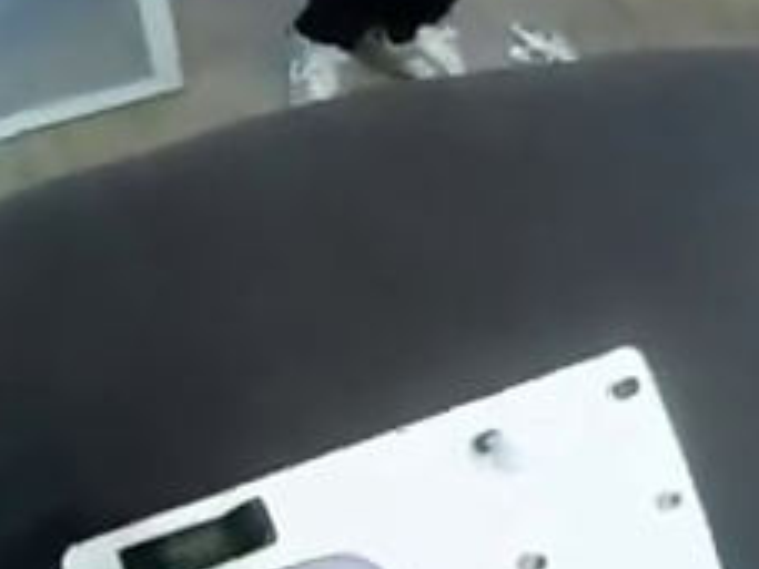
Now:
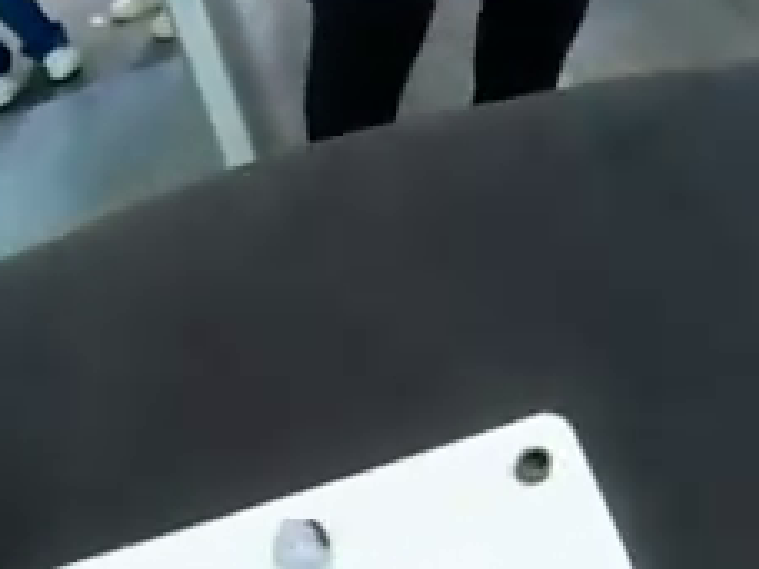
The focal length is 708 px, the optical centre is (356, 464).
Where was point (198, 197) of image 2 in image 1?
[317, 127]
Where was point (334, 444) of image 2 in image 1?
[486, 366]
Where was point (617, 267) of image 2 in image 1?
[663, 235]
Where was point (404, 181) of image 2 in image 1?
[501, 137]
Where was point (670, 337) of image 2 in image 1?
[699, 294]
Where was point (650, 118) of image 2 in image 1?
[677, 102]
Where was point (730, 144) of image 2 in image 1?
[733, 134]
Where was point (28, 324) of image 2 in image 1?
[165, 242]
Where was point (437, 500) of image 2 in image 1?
[569, 413]
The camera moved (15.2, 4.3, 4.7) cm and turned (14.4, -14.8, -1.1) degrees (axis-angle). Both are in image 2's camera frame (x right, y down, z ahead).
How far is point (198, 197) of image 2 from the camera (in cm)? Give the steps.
Same point in image 1: (317, 127)
Lens distortion: too large to triangulate
Depth ≈ 32.1 cm
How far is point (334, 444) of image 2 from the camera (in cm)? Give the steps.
Same point in image 1: (486, 366)
Lens distortion: small
Without the rotation = (486, 366) rotated by (-14.4, 14.8, 1.1) degrees = (690, 550)
Disparity in x = 690 - 334 = 356 px
Pixels from centre = 690 - 356 = 334 px
Depth = (focal length · move right - pixels from centre · move ahead) / disparity = (708 · 15.2 - 334 · 4.7) / 356 = (10761.6 - 1569.8) / 356 = 9191.8 / 356 = 25.8 cm
